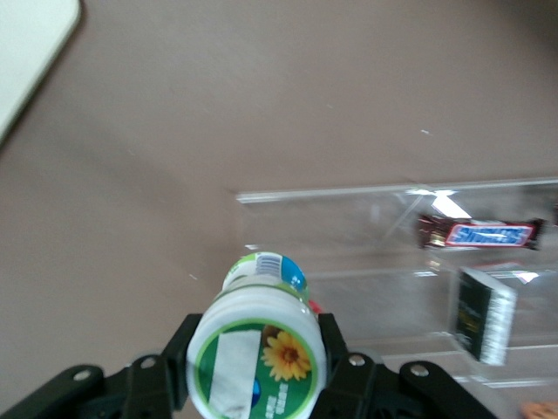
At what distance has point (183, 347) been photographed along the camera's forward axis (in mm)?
119

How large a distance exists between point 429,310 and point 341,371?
400mm

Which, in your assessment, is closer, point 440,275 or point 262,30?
point 262,30

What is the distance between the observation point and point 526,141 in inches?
16.50

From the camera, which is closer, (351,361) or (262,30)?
(351,361)

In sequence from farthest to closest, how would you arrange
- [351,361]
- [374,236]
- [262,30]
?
1. [374,236]
2. [262,30]
3. [351,361]

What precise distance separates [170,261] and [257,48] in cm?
28.6

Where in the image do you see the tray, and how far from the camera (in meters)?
[27, 52], 0.393 meters

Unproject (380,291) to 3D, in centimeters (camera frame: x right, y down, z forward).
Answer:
(12.9, 10.8, 44.3)

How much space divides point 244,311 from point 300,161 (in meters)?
0.315

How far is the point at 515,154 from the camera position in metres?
0.421

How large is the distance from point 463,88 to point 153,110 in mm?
380

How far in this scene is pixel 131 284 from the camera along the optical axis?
438 mm

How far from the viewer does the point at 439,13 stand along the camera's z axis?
15.62 inches

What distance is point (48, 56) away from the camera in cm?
39.3

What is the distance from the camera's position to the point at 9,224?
42.4cm

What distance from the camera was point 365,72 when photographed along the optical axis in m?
0.405

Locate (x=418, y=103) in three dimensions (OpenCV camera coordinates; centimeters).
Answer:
(16.6, -13.1, 41.1)

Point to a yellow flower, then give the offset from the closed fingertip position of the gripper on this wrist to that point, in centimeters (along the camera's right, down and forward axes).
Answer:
[288,356], offset (1.2, 0.0, -3.4)
